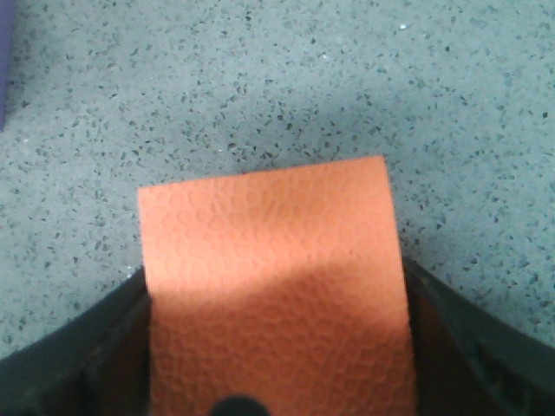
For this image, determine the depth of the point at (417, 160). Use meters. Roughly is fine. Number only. 0.16
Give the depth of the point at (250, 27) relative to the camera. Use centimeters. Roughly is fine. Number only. 18
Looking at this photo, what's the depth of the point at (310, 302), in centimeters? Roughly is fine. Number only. 9
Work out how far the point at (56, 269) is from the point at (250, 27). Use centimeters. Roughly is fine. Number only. 12
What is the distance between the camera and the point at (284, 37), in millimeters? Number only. 178
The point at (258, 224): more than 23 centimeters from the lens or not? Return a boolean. False
